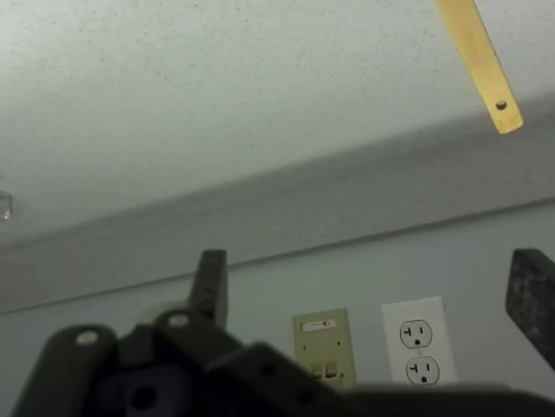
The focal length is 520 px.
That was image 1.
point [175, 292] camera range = 76.2cm.
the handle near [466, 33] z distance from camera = 24.5cm.
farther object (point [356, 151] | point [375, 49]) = Point [356, 151].
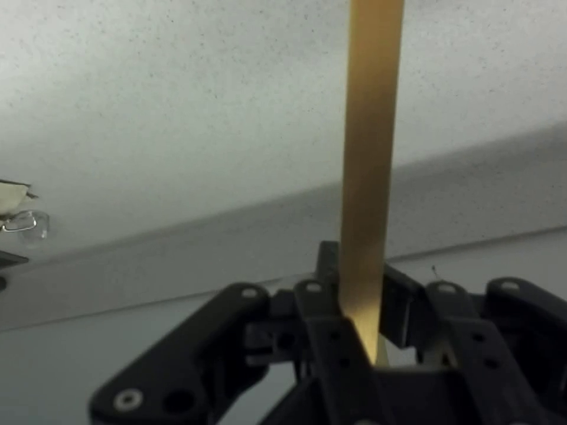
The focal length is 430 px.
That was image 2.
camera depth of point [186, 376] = 9.0cm.
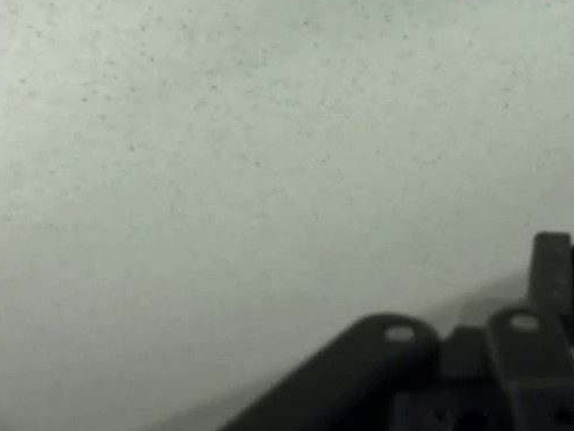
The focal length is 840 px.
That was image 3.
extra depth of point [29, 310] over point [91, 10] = 19.7cm.
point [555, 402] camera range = 9.7cm.
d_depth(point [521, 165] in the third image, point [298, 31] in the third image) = 10.5cm.
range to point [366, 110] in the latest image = 39.9cm.
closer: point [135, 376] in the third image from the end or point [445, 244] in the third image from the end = Point [135, 376] in the third image from the end.
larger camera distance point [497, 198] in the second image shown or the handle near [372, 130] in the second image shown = Point [497, 198] in the second image shown.
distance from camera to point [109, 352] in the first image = 10.5cm.
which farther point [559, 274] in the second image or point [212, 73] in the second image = Point [559, 274] in the second image.
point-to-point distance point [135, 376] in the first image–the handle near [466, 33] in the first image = 21.4cm.
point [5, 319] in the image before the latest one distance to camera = 80.0cm.
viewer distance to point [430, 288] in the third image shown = 57.3cm.
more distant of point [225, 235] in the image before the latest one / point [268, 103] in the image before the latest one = Point [225, 235] in the image before the latest one.
